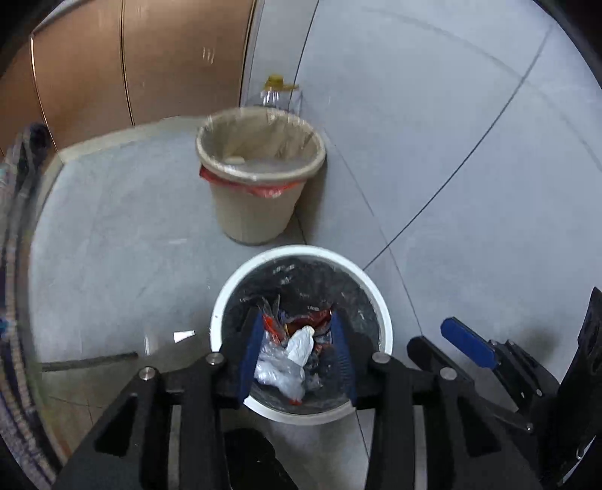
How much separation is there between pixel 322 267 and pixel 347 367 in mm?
262

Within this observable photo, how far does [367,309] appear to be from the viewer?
1.089ft

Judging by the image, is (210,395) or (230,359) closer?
(210,395)

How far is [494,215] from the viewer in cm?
15.9

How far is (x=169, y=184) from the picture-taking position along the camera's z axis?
648 mm

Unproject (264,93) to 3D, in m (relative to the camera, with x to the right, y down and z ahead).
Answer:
(-0.090, -0.430, 0.509)

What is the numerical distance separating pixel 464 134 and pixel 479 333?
0.695 ft

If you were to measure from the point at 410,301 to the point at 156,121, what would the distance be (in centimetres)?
100.7

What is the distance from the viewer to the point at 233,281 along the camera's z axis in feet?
0.938

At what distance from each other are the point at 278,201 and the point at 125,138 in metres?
0.803

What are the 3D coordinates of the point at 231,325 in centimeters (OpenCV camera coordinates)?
(-8.8, 9.5, 28.9)

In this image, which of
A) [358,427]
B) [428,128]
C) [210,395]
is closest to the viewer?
[210,395]

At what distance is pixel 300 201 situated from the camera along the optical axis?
65.2 cm

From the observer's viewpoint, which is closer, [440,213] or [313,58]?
[440,213]

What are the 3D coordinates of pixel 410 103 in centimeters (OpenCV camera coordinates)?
(14.6, -19.4, 22.6)

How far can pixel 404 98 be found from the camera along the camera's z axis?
0.763 feet

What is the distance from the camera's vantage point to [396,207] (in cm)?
30.0

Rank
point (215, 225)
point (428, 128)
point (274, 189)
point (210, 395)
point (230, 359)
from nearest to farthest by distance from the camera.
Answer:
point (210, 395) < point (230, 359) < point (428, 128) < point (274, 189) < point (215, 225)

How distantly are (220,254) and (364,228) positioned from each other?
1.230 feet

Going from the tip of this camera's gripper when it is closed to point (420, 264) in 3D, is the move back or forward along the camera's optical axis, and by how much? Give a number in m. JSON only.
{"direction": "forward", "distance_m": 0.138}

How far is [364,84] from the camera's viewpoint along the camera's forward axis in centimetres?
30.0

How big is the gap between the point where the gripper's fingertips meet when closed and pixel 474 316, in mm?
204

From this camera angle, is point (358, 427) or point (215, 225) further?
point (215, 225)

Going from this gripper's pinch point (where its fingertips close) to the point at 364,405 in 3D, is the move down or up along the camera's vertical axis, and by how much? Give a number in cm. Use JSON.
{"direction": "down", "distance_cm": 1.8}

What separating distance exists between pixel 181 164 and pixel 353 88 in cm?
63.1

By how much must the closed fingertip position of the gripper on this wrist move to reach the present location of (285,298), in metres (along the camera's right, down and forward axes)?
(-0.021, 0.044, 0.268)

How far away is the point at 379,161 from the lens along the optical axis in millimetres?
316
